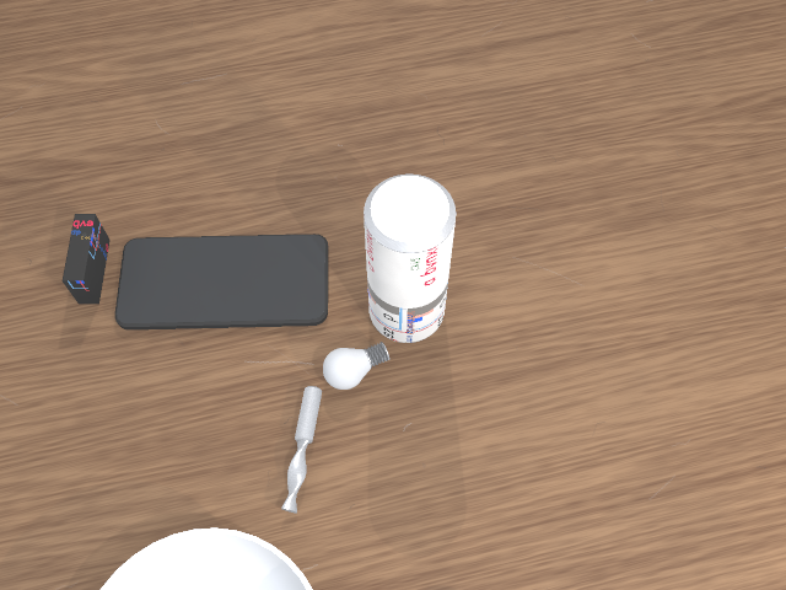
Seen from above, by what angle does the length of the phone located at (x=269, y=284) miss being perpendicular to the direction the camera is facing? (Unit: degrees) Approx. 1°.
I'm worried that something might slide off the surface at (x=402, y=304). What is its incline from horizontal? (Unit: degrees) Approx. 90°.
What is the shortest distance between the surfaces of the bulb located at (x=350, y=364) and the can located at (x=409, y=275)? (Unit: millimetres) Approx. 9 millimetres.
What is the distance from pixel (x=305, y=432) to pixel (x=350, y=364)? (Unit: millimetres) Approx. 52 millimetres.
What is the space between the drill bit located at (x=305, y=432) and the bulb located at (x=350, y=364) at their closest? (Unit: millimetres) Approx. 7 millimetres.
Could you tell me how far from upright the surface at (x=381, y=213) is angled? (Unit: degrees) Approx. 90°.
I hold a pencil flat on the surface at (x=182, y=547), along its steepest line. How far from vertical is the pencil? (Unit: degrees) Approx. 24°.
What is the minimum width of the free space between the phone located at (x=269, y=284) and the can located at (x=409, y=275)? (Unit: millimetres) Approx. 29 millimetres.
